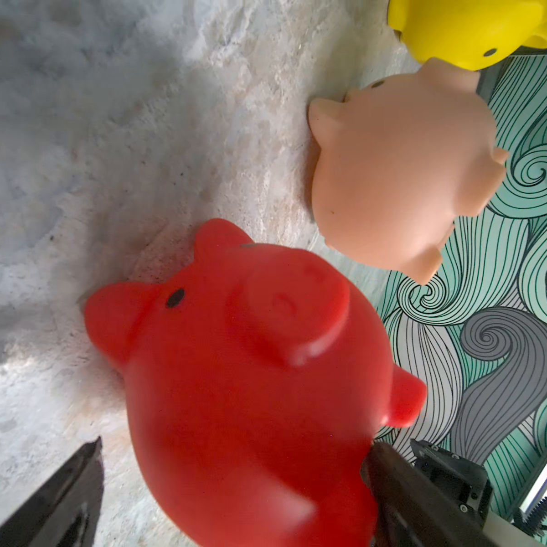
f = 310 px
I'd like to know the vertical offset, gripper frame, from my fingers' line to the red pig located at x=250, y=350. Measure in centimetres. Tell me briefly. 3.4 centimeters up in the wrist view.
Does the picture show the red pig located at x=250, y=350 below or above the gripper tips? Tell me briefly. The red pig located at x=250, y=350 appears above the gripper tips in the picture.
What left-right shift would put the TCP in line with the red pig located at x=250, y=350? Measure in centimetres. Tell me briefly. Maybe 0.5 centimeters to the right.
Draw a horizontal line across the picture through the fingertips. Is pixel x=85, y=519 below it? Yes.
